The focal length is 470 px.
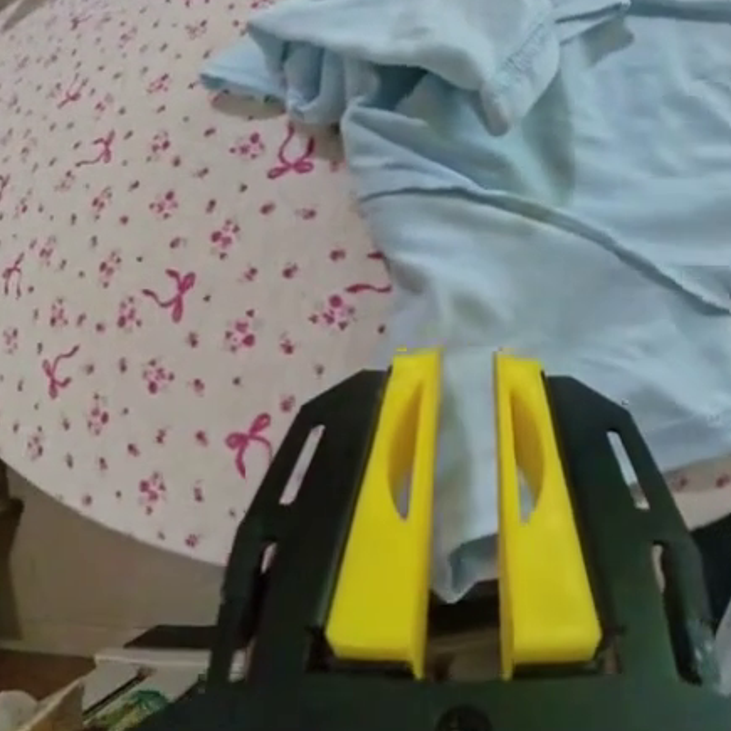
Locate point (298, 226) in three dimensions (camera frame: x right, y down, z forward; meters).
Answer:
(-0.035, -0.070, 0.235)

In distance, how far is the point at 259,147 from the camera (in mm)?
249

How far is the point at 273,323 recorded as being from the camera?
231 millimetres

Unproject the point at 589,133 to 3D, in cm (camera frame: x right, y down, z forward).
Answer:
(10.7, -11.7, 20.1)

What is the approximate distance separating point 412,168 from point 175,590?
4.129ft

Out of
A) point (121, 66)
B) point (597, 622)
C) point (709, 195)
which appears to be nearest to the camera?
point (597, 622)

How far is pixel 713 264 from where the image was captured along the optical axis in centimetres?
17.5

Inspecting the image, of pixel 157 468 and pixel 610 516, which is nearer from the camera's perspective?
pixel 610 516

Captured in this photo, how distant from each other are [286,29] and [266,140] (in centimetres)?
6.4

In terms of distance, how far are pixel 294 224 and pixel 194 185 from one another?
74mm

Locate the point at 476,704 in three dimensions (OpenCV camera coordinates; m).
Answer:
(0.011, 0.041, 0.047)

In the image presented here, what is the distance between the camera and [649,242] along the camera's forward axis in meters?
0.19

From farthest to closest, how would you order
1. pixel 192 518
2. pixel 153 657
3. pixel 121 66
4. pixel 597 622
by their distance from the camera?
pixel 153 657, pixel 121 66, pixel 192 518, pixel 597 622

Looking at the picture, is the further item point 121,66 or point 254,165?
point 121,66

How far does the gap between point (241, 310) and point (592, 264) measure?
0.554 ft

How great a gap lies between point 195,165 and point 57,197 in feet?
0.40

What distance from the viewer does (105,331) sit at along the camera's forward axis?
258 millimetres

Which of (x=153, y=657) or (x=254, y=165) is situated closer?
(x=254, y=165)

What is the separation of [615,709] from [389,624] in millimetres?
34

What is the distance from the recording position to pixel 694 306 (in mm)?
176

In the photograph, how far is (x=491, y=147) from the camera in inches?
7.66

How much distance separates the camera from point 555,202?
199mm

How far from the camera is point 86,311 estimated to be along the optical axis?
0.866 ft
